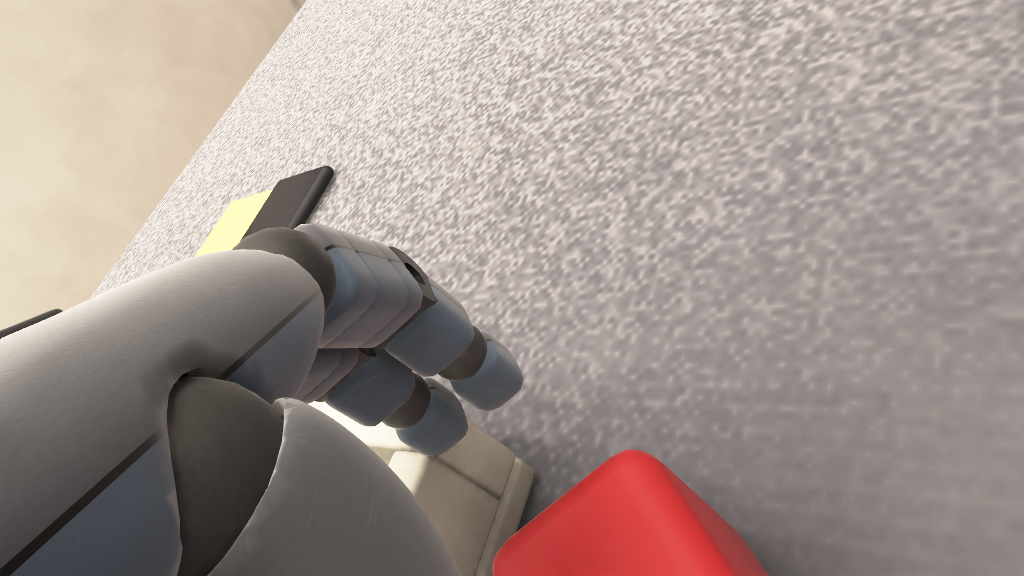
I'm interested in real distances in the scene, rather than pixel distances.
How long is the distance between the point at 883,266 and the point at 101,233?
4.104 m

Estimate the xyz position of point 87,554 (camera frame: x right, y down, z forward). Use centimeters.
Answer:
(-3.1, 1.9, 5.2)

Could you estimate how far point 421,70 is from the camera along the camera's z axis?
1.637ft

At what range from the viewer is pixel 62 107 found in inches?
139.66

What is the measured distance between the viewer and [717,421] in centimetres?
19.9

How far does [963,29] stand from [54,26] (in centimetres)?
430.0

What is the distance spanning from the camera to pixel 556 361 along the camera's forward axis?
251 mm

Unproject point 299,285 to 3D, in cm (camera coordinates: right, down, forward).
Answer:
(-3.0, 0.0, 10.1)

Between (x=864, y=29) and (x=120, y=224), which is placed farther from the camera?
(x=120, y=224)

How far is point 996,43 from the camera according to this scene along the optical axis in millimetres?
217

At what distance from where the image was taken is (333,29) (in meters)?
0.715

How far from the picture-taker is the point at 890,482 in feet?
0.536

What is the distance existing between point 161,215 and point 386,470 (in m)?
0.704

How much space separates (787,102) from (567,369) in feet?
0.414

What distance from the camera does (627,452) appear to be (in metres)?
0.146

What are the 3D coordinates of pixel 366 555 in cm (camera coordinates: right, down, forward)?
(-1.4, 2.7, 7.0)

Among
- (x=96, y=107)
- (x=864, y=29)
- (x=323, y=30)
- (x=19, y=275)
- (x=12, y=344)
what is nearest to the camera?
(x=12, y=344)

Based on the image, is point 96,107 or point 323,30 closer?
point 323,30

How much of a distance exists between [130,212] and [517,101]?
3943 millimetres

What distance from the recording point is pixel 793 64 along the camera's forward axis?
0.267 meters

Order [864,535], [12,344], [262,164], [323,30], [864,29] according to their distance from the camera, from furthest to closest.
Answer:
[323,30], [262,164], [864,29], [864,535], [12,344]

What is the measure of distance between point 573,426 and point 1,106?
4068mm

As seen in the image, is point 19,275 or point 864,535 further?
point 19,275
